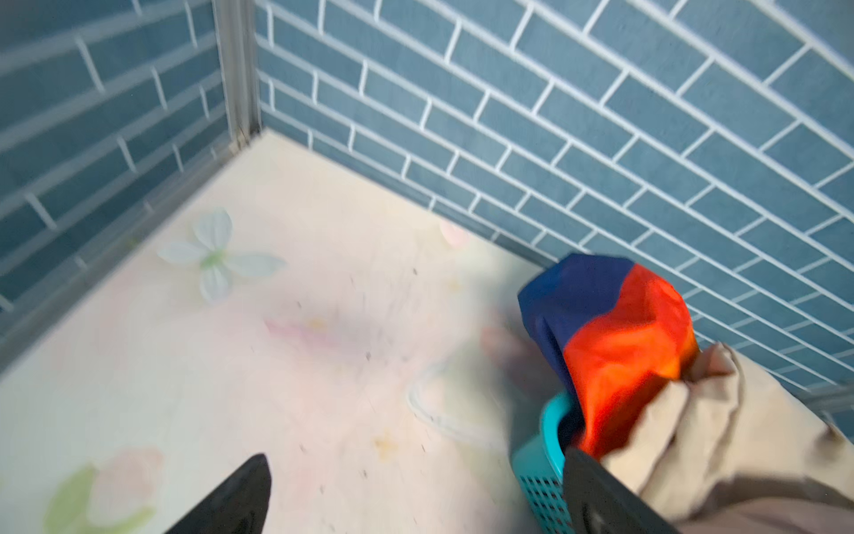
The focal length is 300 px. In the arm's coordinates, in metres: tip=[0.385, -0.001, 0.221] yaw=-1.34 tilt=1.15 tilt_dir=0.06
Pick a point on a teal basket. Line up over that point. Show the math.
Teal basket: at (541, 471)
Spot straight below the gripper: (326, 510)
Gap right in the picture ≈ 0.179 m
Gap up in the picture ≈ 0.025 m
Picture right, in the arm's axes = (cos(yaw), sin(yaw)) = (cos(-1.34), sin(-1.34)) = (0.229, -0.973)
Picture up, in the arm's axes = (-sin(yaw), cos(yaw)) = (0.973, 0.229)
Move = gap right · picture right + gap up · picture up = 0.179 · (0.229, -0.973) + 0.025 · (0.973, 0.229) = (0.065, -0.168) m
New position = tip + move = (0.385, -0.001) + (0.065, -0.168) = (0.450, -0.169) m
Length of the move = √(0.065² + (-0.168)²) = 0.180 m
Already lined up (within 0.02 m)? 0.180 ≥ 0.02, so no
